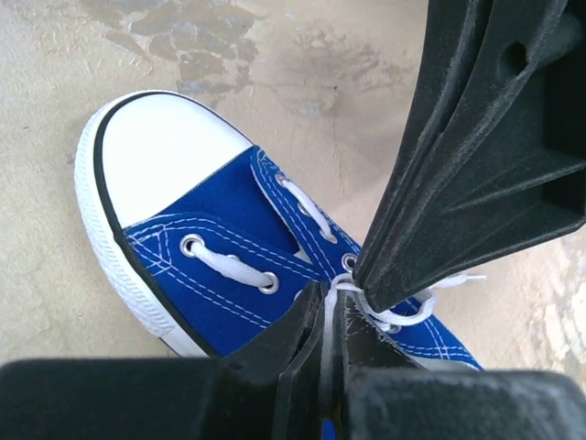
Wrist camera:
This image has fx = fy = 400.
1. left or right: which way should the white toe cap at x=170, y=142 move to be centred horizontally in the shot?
Right
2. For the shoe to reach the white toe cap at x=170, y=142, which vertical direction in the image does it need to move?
Up
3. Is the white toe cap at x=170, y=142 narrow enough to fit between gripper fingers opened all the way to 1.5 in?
No
